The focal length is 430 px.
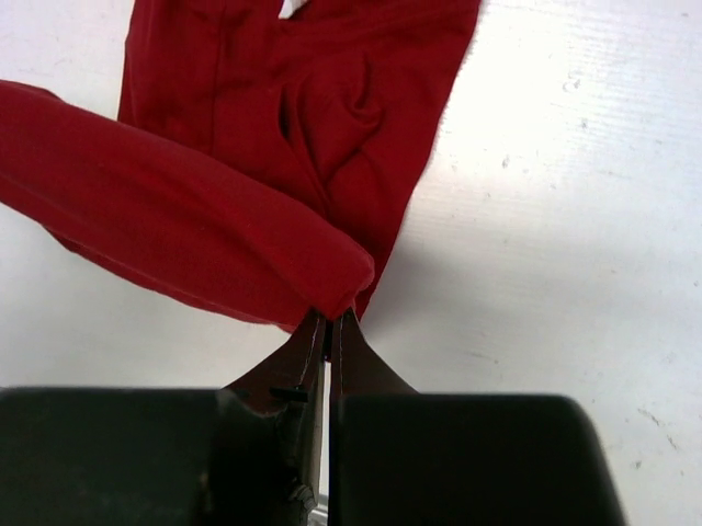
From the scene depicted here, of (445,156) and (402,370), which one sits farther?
(402,370)

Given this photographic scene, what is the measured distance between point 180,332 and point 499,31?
31.5 centimetres

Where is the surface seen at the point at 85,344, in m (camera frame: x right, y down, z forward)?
(-0.240, 0.068, 0.384)

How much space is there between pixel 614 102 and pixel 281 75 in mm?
198

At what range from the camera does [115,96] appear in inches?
12.47

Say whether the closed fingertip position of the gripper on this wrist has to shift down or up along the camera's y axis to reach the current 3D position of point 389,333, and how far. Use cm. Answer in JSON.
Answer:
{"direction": "down", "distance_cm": 2.9}

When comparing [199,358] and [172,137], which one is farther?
[199,358]

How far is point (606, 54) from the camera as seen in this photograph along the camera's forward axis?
236mm

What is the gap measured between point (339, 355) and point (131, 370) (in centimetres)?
34.7

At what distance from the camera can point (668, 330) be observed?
261mm

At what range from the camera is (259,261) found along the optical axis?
15.8cm

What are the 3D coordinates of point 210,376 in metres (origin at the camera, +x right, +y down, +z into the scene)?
(-0.118, 0.089, 0.357)

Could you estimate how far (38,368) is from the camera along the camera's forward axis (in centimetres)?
40.6

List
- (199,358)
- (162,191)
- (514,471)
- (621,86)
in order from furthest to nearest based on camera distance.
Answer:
(199,358) → (621,86) → (162,191) → (514,471)

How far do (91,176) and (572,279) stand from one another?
26.6 centimetres

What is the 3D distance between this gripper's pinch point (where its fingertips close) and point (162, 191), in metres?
0.082

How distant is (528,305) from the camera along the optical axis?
27.9cm

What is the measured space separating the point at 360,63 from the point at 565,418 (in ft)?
0.864

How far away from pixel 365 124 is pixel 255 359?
199mm

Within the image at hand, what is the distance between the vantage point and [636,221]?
0.252m

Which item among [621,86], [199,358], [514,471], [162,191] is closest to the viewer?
[514,471]

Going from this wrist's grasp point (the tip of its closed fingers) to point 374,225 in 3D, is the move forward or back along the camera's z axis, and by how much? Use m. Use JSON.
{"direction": "forward", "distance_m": 0.138}

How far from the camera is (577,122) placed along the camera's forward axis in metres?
0.247

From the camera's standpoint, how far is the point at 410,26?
0.249 meters

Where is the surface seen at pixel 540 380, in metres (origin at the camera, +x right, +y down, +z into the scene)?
(0.128, 0.075, 0.289)

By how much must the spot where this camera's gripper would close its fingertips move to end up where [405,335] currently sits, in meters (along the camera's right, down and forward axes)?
(0.045, 0.030, 0.156)

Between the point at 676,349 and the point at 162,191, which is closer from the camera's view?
the point at 162,191
